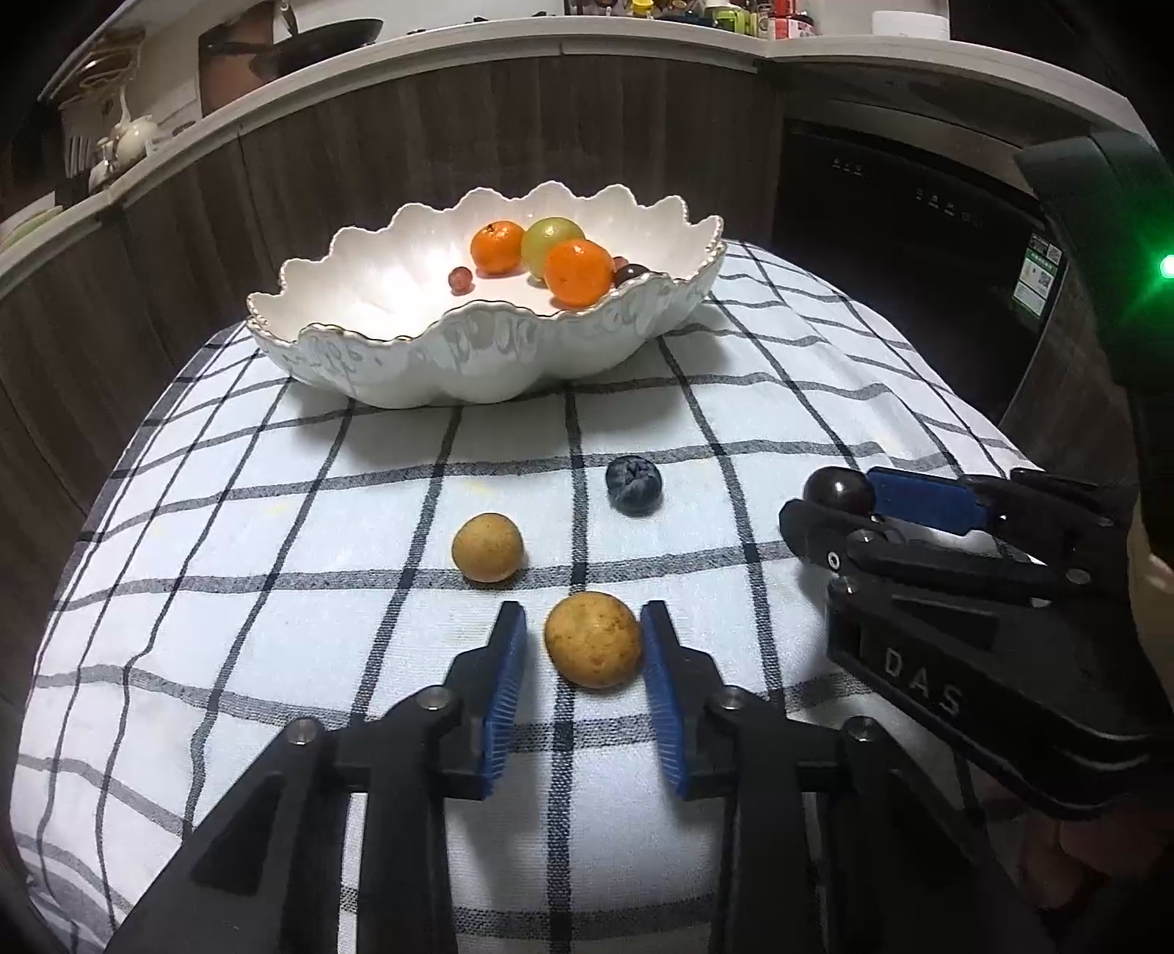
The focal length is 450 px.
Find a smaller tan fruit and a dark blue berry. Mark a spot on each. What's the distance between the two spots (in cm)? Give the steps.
Smaller tan fruit: at (486, 548), depth ≈ 13.6 cm
Dark blue berry: at (633, 478), depth ≈ 16.0 cm
Gap across the image ≈ 5.3 cm
Depth gap = 16.0 - 13.6 = 2.4 cm
Distance = √(gap across the image² + depth gap²) = √(5.3² + 2.4²) = 5.8 cm
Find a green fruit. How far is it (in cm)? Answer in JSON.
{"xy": [552, 230], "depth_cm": 26.9}
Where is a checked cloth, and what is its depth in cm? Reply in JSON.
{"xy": [258, 571], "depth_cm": 15.0}
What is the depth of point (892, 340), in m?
0.249
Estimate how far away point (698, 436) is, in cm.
19.3
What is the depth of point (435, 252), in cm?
31.7
